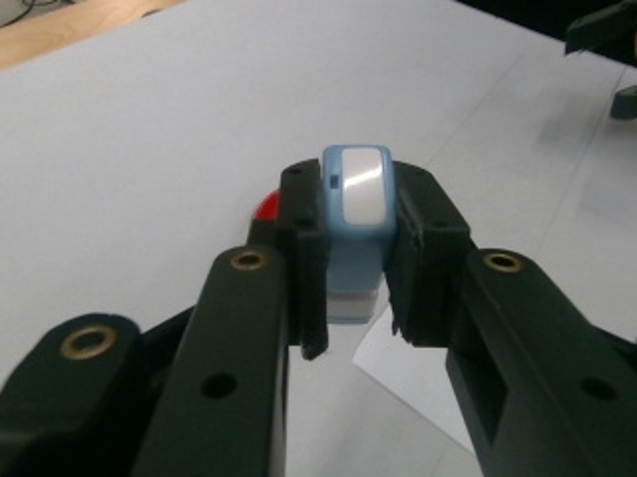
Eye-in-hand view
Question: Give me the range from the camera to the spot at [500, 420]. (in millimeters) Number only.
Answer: 64

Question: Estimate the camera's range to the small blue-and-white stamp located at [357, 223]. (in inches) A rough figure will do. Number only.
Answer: 4

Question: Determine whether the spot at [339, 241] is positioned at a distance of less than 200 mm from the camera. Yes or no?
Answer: Yes.

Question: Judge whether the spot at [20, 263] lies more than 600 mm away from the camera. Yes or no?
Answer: No.

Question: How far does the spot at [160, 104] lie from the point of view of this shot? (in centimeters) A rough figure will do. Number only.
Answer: 32

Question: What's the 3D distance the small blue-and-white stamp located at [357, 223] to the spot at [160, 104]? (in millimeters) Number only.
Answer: 269

